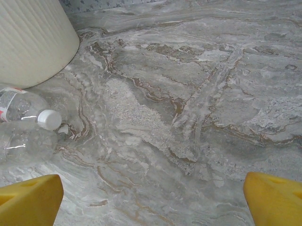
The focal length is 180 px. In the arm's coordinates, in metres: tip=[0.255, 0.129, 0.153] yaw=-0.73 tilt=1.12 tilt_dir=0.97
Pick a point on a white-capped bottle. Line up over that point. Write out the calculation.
White-capped bottle: at (21, 110)
Where the gripper would land: (185, 219)
Gap right in the picture ≈ -0.238 m
Gap up in the picture ≈ 0.158 m
Picture right, in the arm's axes = (cos(yaw), sin(yaw)) = (cos(-0.73), sin(-0.73)) = (0.745, -0.667)
Picture up, in the arm's axes = (-sin(yaw), cos(yaw)) = (0.667, 0.745)
Move = gap right · picture right + gap up · picture up = -0.238 · (0.745, -0.667) + 0.158 · (0.667, 0.745) = (-0.072, 0.276) m
Target = tip + move = (0.255, 0.129) + (-0.072, 0.276) = (0.183, 0.405) m
Length of the move = √((-0.072)² + 0.276²) = 0.285 m
Lined up to begin with (within 0.02 m)? 0.285 ≥ 0.02, so no
